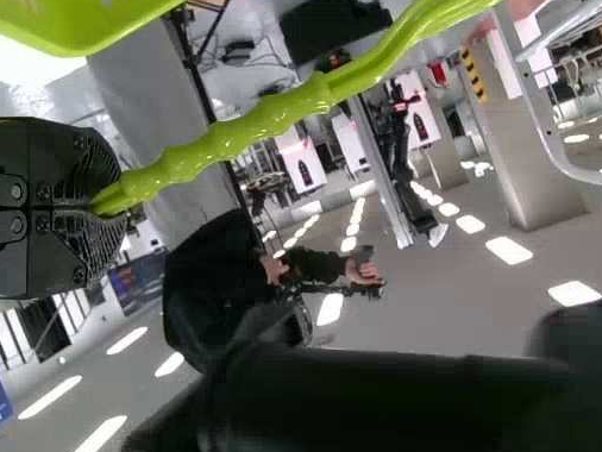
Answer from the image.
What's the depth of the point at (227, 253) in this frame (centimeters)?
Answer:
155.2 cm
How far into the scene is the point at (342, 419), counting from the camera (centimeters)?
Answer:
25.1 cm
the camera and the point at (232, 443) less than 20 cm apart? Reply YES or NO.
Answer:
NO
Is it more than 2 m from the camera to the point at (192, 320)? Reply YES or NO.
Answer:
NO
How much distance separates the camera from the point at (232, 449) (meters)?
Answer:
0.279 m
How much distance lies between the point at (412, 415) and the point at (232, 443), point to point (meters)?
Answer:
0.109 m
